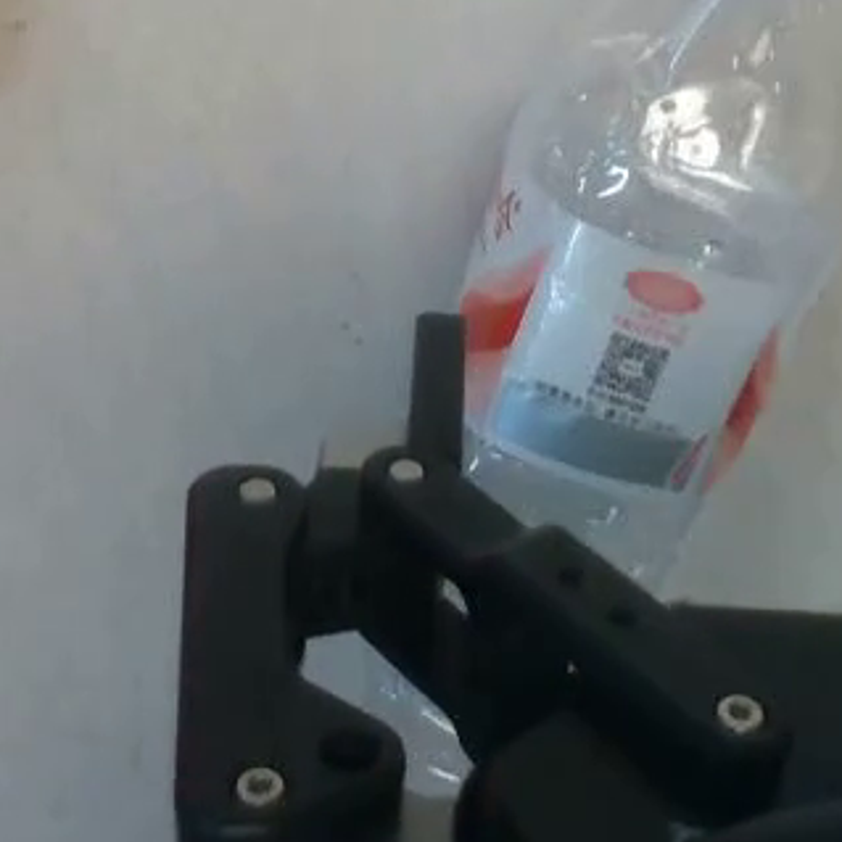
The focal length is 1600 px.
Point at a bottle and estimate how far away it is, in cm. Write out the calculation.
Location: (658, 244)
Edge pixels: (511, 134), (819, 291)
Span in the image = √((819 - 511)² + (291 - 134)²) = 346 px
Real span ≈ 6.2 cm
Depth = focal length · real span / span in the image = 1600 · 6.2 / 346 = 28.7 cm
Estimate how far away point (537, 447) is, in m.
0.30
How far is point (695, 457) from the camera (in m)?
0.30
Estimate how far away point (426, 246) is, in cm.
33.9
